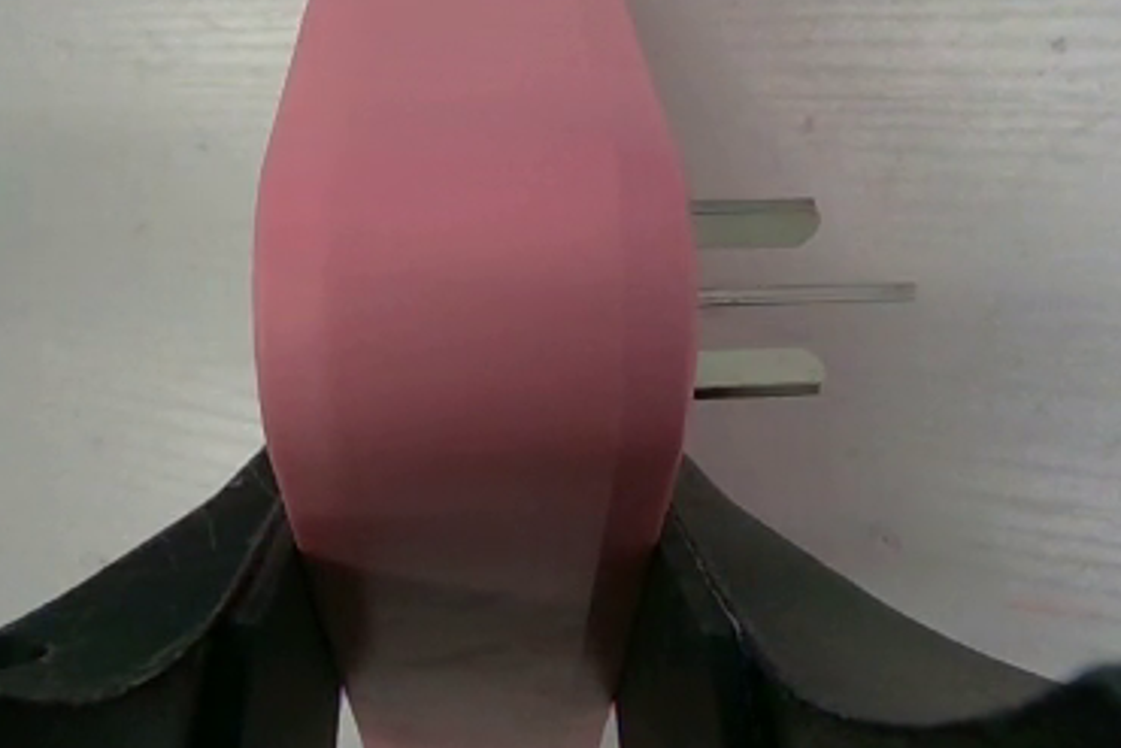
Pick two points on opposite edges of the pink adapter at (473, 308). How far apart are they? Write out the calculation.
Physical size ≈ 2.9 cm
Edge pixels: (256, 308), (695, 308)
Size in the image = 695 - 256 = 439 px
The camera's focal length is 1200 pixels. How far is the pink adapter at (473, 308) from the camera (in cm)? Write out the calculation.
Distance from the camera = focal length * physical size / size in the image = 1200 * 2.9 / 439 = 7.9 cm
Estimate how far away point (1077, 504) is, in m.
0.187
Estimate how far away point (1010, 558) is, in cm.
19.0
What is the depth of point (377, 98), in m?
0.088
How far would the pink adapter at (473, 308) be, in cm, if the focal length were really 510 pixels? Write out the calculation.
Distance from the camera = focal length * physical size / size in the image = 510 * 2.9 / 439 = 3.4 cm
